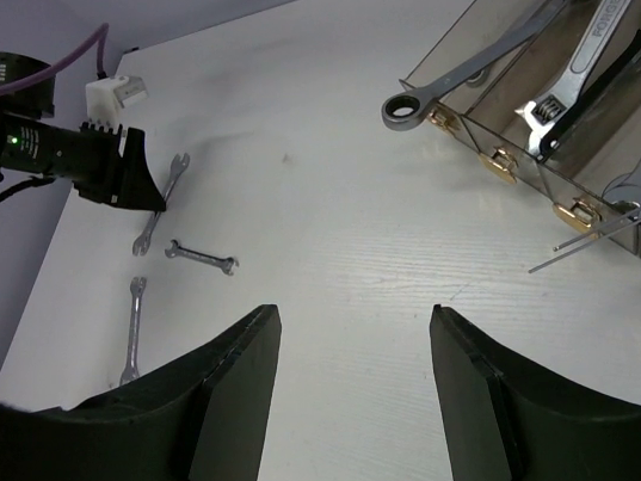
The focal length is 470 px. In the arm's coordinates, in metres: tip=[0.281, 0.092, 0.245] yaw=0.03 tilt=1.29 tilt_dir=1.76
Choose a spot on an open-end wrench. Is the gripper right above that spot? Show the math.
Open-end wrench: pixel (634, 190)
Going straight down, the gripper lands at: (519, 388)
Error right in the image ≈ 0.103 m
Error up in the image ≈ 0.137 m
Image right, in the arm's axes = (cos(yaw), sin(yaw)) = (cos(0.03), sin(0.03)) = (1.000, 0.030)
Image up, in the arm's axes = (-sin(yaw), cos(yaw)) = (-0.030, 1.000)
Move = error right × image right + error up × image up = 0.103 × (1.000, 0.030) + 0.137 × (-0.030, 1.000) = (0.099, 0.140) m
Goal = tip + move = (0.281, 0.092) + (0.099, 0.140) = (0.380, 0.232) m
Length of the move = √(0.099² + 0.140²) = 0.171 m
Lined up (within 0.02 m)? 0.171 ≥ 0.02, so no
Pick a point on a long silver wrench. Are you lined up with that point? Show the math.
Long silver wrench: pixel (408, 104)
Going straight down, the gripper lands at: (519, 388)
Error right in the image ≈ -0.043 m
Error up in the image ≈ 0.223 m
Image right, in the arm's axes = (cos(yaw), sin(yaw)) = (cos(0.03), sin(0.03)) = (1.000, 0.030)
Image up, in the arm's axes = (-sin(yaw), cos(yaw)) = (-0.030, 1.000)
Move = error right × image right + error up × image up = -0.043 × (1.000, 0.030) + 0.223 × (-0.030, 1.000) = (-0.050, 0.222) m
Goal = tip + move = (0.281, 0.092) + (-0.050, 0.222) = (0.231, 0.314) m
Length of the move = √((-0.050)² + 0.222²) = 0.228 m
Lined up (within 0.02 m)? 0.228 ≥ 0.02, so no
